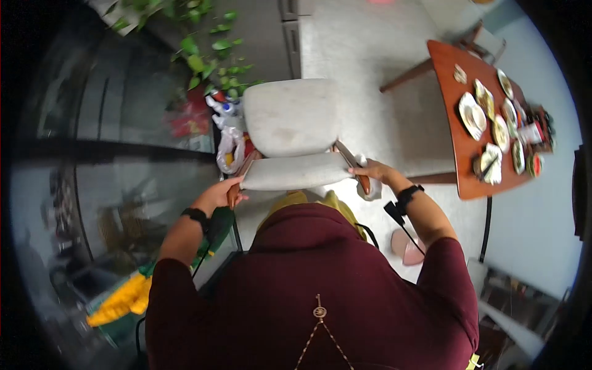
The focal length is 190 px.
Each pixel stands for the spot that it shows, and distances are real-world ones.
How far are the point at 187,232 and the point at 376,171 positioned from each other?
0.485m

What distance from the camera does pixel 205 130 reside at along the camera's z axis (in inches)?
48.07

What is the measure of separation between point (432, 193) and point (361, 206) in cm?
76.5

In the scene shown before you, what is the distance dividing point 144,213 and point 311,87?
61.51 inches

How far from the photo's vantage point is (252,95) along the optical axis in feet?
2.764

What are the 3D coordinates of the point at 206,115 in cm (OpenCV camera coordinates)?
(-66.2, -55.7, 115.8)

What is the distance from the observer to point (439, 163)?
4.154 ft

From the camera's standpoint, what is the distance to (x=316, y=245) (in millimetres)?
346

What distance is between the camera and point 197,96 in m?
1.054

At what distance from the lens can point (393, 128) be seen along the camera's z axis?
4.137 feet

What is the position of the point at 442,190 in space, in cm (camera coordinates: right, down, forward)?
(130.6, -1.7, 136.3)

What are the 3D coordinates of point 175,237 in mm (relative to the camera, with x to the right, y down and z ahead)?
(-247, 88, 311)

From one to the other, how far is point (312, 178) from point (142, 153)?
3.765 ft

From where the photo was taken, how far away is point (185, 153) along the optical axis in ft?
3.173

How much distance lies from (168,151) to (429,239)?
4.082 feet

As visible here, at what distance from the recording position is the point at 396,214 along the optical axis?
1.419 feet

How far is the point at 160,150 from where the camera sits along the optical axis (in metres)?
0.883
